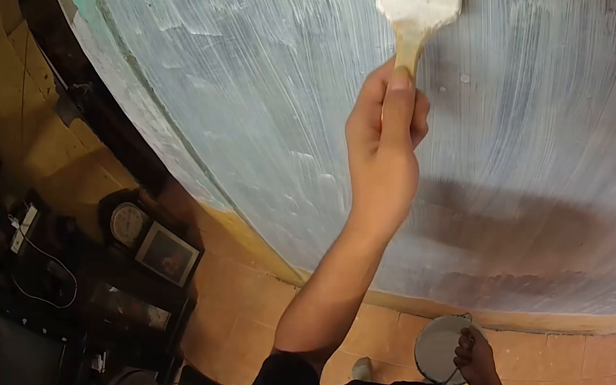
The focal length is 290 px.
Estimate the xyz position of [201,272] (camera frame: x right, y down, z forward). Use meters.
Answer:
(-0.762, 0.566, 1.914)

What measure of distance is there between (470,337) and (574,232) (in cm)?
30.6

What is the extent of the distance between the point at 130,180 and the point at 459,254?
5.654 ft

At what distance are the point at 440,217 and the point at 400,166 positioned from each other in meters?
0.414

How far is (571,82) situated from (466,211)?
32.7 cm

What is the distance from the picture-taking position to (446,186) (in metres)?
0.448

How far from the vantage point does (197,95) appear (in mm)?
502

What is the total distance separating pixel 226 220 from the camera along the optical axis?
104.5cm

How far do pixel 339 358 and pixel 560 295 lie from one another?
1100 millimetres

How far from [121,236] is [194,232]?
1.847ft

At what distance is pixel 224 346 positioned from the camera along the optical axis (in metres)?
1.553

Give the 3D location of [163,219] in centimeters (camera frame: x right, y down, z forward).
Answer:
(-98.9, 19.3, 181.5)

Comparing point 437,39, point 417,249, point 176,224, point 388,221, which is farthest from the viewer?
point 176,224

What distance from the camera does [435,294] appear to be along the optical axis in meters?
0.981

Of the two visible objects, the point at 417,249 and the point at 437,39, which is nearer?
the point at 437,39

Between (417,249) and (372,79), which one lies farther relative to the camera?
(417,249)

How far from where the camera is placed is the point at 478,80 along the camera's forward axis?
0.265m

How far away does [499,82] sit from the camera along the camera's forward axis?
25.5 cm

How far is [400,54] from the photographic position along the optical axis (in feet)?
0.658

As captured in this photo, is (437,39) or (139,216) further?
(139,216)

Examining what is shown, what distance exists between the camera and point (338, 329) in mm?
319

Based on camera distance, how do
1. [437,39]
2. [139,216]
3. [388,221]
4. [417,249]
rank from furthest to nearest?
1. [139,216]
2. [417,249]
3. [437,39]
4. [388,221]

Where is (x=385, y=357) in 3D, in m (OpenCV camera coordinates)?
(0.380, 0.890, 1.342)
